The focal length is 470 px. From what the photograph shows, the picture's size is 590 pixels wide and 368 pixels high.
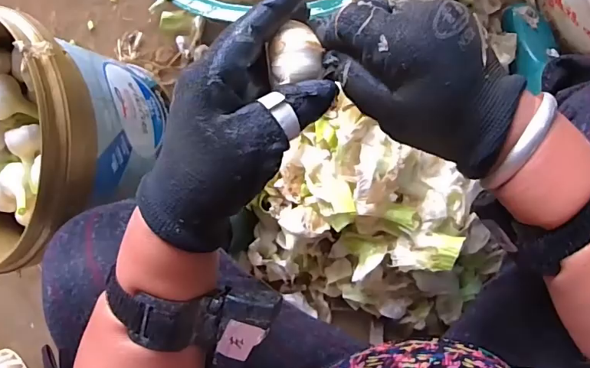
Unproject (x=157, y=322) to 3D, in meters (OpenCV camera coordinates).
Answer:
(-0.080, 0.086, 0.266)

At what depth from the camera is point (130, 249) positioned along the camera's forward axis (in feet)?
0.871

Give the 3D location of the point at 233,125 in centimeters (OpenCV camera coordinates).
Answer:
(-3.1, -3.0, 24.0)

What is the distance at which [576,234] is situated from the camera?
21.8cm

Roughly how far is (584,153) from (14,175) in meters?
0.623

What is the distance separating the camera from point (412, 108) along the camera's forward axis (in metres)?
0.228

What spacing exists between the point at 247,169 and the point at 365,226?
0.398m

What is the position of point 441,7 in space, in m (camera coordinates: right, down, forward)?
(0.073, -0.084, 0.213)

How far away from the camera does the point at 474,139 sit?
0.219 metres

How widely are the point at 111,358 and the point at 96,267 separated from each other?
0.084 metres

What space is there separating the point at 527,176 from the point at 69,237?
33.1cm

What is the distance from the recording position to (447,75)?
210 mm

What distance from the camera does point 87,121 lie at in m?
0.489

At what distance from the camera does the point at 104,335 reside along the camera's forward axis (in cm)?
28.0

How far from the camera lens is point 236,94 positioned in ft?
0.803

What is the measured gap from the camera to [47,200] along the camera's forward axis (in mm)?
431

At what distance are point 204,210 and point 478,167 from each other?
0.473ft
